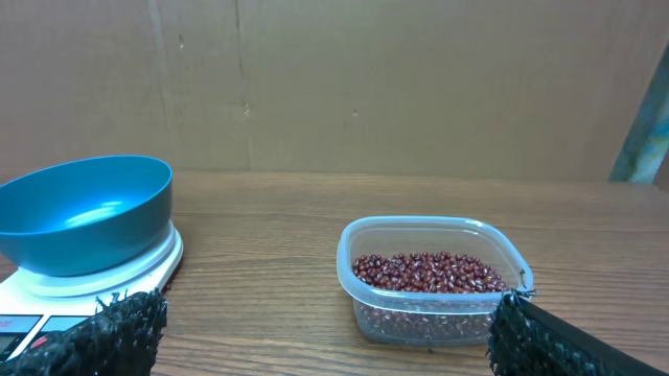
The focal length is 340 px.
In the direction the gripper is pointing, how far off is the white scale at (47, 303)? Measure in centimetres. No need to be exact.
Roughly 16 cm ahead of the tips.

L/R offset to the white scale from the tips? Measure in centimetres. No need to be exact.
That's 26 cm to the left.

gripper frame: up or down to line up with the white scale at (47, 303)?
Go down.

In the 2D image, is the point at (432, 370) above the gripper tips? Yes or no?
No.

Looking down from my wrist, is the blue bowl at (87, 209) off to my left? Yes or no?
yes

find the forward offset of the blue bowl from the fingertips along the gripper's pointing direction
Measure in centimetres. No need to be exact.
Approx. 28 cm.

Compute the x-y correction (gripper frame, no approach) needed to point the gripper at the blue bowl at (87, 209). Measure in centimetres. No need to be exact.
Go 30 cm to the left and 12 cm down.

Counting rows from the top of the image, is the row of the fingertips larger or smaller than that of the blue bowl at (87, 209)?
The row number is larger for the fingertips.

